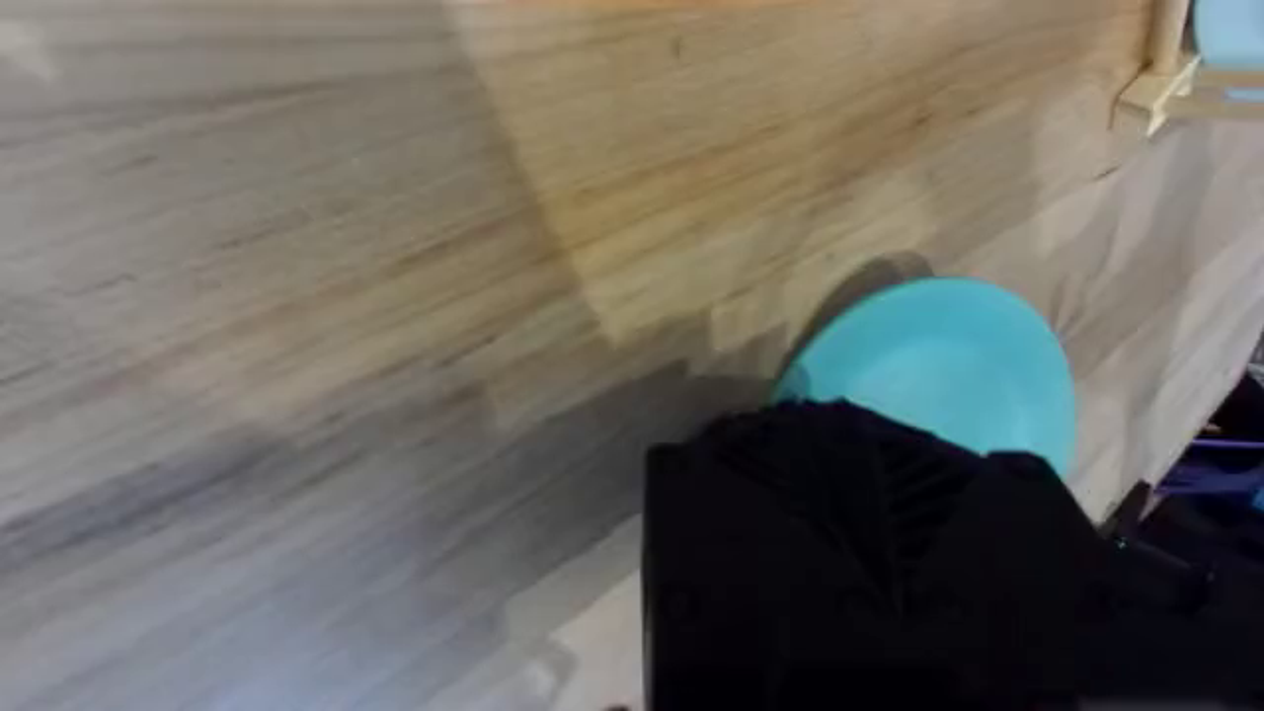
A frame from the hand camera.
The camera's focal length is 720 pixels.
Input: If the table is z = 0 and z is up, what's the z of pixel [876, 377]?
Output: It's 2.0cm up.
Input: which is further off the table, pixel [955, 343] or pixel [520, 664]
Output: It's pixel [955, 343].
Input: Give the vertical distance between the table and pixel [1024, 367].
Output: Its height is 4.0cm.
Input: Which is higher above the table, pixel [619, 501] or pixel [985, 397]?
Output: It's pixel [985, 397].
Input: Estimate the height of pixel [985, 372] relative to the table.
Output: Its height is 3.3cm.
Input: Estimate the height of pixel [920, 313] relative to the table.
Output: It's 2.3cm up.
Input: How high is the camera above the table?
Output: It's 10.9cm up.
